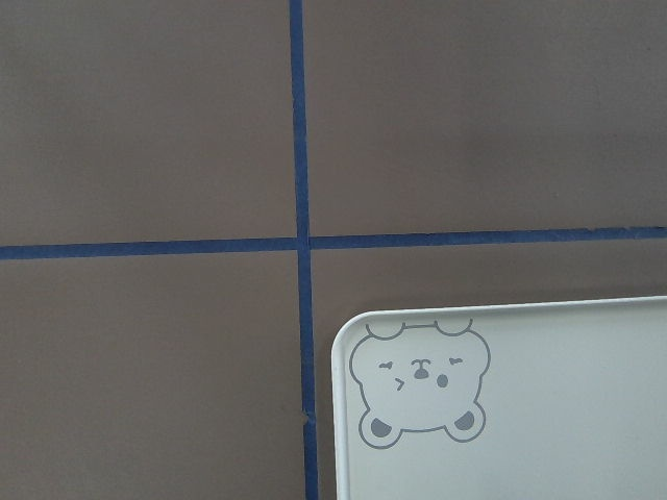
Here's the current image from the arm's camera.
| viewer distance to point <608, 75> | 0.40 m |
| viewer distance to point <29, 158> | 0.36 m |
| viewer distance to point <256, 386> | 0.37 m |
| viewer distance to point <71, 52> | 0.36 m |
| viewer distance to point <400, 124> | 0.38 m |
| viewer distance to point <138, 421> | 0.37 m |
